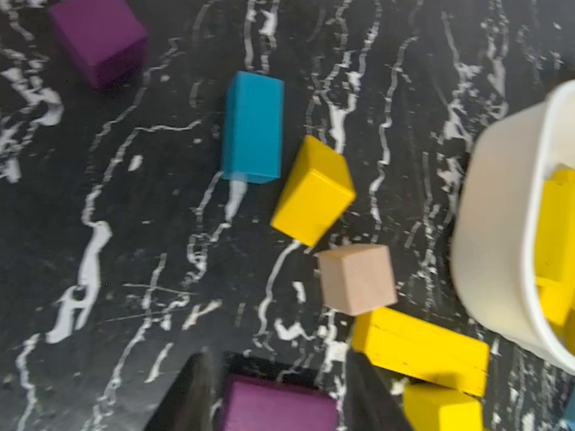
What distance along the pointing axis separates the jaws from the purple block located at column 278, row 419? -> Approximately 1.8 inches.
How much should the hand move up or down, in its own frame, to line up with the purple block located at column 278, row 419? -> 3.8 inches down.
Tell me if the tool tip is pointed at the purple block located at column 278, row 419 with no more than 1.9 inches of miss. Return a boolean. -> false
